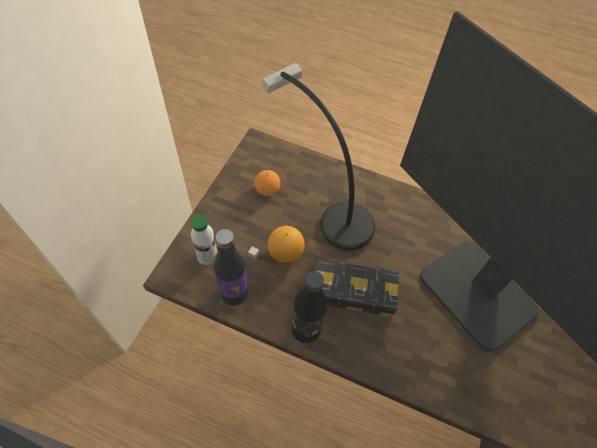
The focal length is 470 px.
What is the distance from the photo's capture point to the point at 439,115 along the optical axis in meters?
0.865

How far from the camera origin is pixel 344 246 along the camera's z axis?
3.471ft

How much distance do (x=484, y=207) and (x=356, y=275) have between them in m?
0.289

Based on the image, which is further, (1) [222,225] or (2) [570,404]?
(1) [222,225]

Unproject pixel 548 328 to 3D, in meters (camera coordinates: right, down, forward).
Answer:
(0.528, 0.220, 0.991)

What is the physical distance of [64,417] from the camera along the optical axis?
158.6 cm

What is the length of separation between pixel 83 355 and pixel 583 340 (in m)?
1.575

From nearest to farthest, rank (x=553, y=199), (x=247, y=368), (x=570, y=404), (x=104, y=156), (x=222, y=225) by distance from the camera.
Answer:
(x=553, y=199), (x=570, y=404), (x=222, y=225), (x=104, y=156), (x=247, y=368)

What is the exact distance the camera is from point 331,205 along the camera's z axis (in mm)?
1136

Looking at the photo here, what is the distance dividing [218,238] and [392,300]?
1.284ft

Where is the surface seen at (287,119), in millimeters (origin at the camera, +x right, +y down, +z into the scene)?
(-55, -534, 2390)

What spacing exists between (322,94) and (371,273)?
1.701 metres

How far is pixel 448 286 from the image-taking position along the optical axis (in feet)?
3.352

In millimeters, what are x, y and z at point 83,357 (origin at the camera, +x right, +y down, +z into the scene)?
(-776, 482, 1698)

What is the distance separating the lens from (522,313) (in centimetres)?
99.5

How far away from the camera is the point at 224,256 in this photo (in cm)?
83.5

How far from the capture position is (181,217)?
5.720 feet

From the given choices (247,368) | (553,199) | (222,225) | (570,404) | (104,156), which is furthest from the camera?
(247,368)

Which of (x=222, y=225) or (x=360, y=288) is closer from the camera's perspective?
(x=360, y=288)

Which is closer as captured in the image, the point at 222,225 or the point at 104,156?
the point at 222,225

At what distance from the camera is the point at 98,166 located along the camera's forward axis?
3.834ft

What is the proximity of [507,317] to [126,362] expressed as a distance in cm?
131.0

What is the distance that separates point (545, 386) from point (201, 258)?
2.429ft
